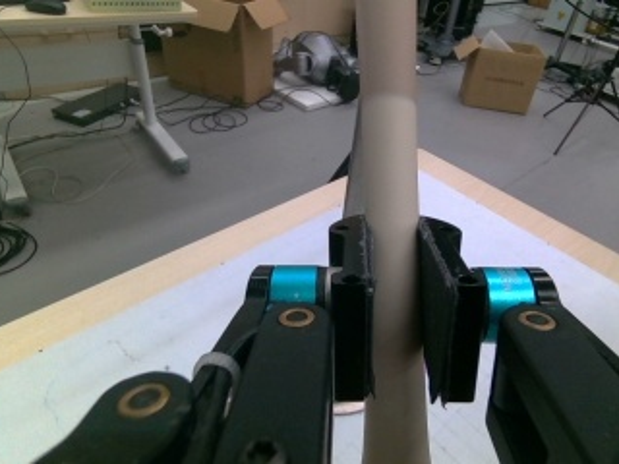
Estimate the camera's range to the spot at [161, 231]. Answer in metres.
1.548m
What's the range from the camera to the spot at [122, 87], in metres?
2.340m
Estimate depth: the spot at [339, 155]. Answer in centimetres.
203.0cm
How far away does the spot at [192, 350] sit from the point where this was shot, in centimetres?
43.6cm
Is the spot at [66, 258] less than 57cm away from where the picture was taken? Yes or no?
no
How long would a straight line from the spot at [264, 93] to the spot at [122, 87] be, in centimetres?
74.3cm
